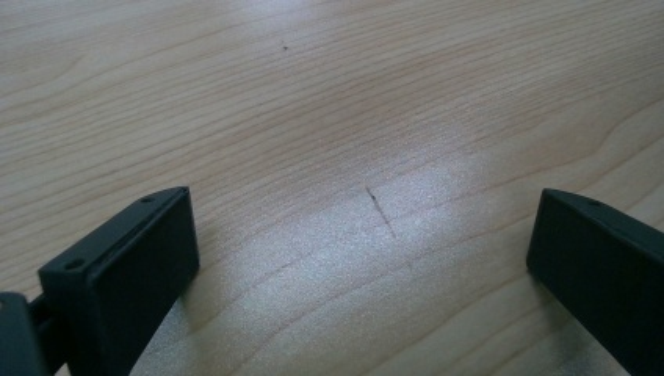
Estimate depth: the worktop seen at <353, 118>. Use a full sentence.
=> From the lens, the worktop seen at <353, 118> is about 120 mm away.
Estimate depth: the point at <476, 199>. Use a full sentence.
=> From the lens, the point at <476, 199> is about 107 mm away.
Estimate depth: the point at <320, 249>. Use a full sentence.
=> From the lens, the point at <320, 249> is about 100 mm away.
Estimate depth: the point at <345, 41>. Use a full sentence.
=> From the lens, the point at <345, 41> is about 136 mm away.
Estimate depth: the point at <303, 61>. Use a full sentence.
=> From the lens, the point at <303, 61> is about 131 mm away.
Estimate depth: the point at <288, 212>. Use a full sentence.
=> From the lens, the point at <288, 212> is about 105 mm away.
